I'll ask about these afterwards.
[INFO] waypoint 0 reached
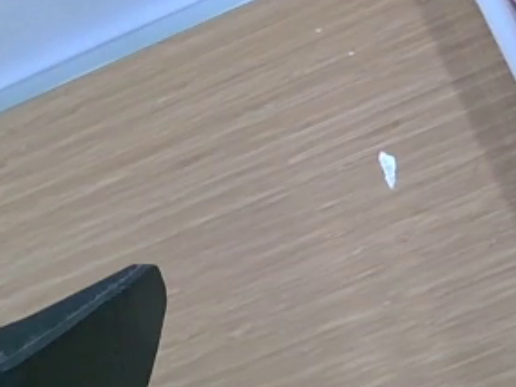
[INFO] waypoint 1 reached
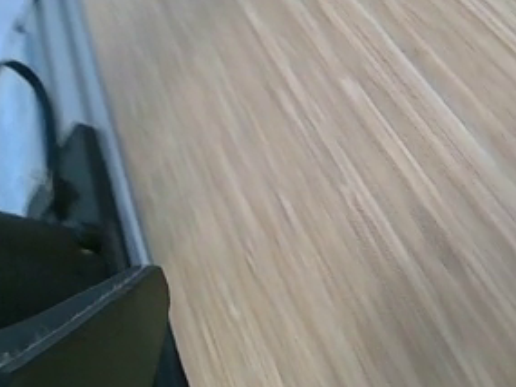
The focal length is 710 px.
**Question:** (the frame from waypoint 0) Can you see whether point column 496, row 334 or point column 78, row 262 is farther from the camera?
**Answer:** point column 78, row 262

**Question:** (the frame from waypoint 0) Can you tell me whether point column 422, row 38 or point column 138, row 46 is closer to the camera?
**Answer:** point column 422, row 38

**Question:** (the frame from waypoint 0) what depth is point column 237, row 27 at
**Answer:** 58.1cm

